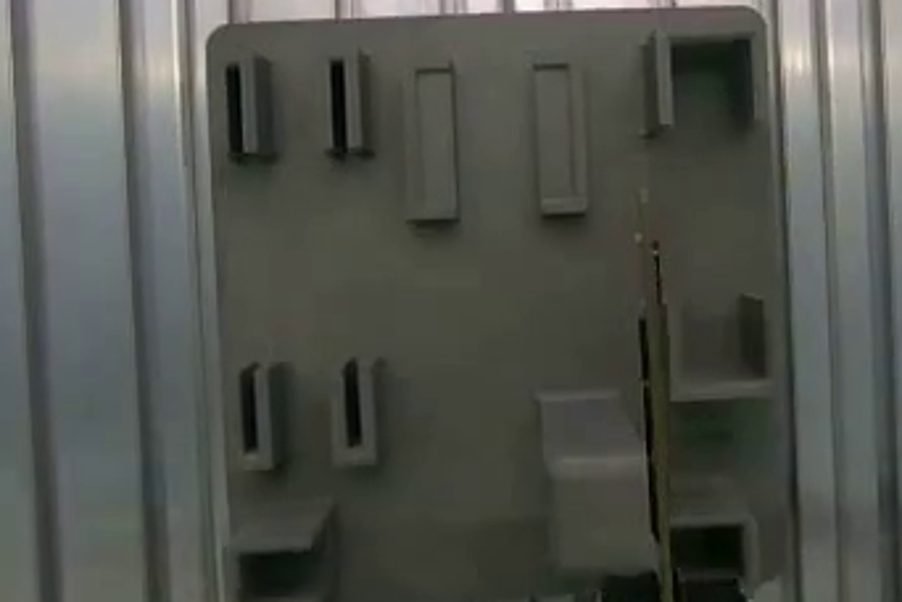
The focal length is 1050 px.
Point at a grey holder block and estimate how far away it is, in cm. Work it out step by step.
Position in the image: (280, 558)
Edges: (230, 565), (333, 565)
Span in pixels = 333 - 230 = 103 px
Actual span ~ 3.7 cm
Distance from the camera = focal length * actual span / span in pixels = 1050 * 3.7 / 103 = 37.7 cm
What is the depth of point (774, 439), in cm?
39.5
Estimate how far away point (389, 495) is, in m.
0.387
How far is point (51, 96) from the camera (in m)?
0.387
